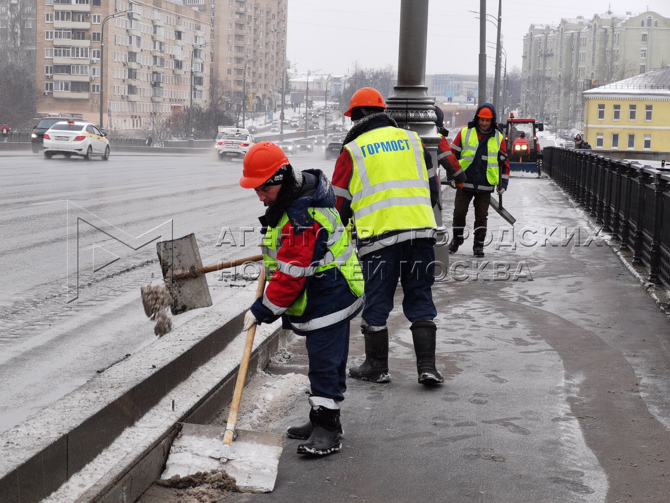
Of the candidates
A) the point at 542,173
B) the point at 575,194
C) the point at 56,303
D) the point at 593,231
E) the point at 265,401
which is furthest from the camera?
the point at 542,173

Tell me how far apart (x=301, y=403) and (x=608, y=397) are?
186 cm

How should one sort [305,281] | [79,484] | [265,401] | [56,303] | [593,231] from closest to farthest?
[79,484] → [305,281] → [265,401] → [56,303] → [593,231]

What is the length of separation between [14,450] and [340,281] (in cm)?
174

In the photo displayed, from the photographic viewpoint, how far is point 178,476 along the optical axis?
3848mm

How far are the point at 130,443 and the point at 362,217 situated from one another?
2287 mm

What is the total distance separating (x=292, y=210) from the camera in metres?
4.03

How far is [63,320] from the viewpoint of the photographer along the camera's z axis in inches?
279

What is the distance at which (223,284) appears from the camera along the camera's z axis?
8.66m

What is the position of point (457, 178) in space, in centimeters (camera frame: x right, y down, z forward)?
(136, -81, 944)

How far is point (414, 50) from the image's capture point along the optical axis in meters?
8.55

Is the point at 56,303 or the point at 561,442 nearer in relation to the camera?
the point at 561,442

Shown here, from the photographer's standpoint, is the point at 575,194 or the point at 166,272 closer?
the point at 166,272

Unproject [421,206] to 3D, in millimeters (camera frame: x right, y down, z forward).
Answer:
(557, -291, 5445)

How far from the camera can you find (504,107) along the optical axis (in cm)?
7406

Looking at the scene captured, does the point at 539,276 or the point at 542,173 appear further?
the point at 542,173

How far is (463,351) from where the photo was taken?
20.6 feet

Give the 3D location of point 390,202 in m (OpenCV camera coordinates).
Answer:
(0.36, -0.31, 5.41)

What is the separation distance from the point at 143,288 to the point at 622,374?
323cm

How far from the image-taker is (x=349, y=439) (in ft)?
14.6

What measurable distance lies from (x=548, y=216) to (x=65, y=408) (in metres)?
14.1

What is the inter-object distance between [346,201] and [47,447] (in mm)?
2779

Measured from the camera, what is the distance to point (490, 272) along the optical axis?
9836mm
